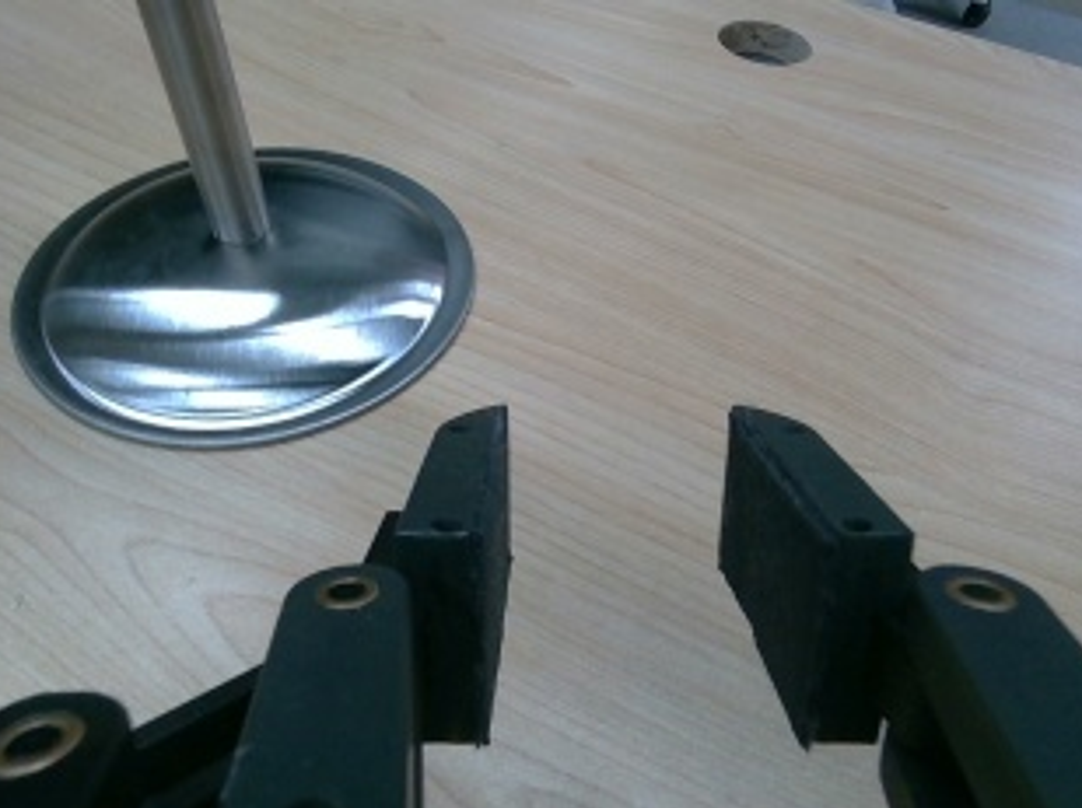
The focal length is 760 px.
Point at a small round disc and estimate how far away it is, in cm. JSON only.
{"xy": [197, 341], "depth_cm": 22.9}
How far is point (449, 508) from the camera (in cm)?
8.0
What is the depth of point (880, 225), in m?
0.303
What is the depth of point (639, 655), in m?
0.185
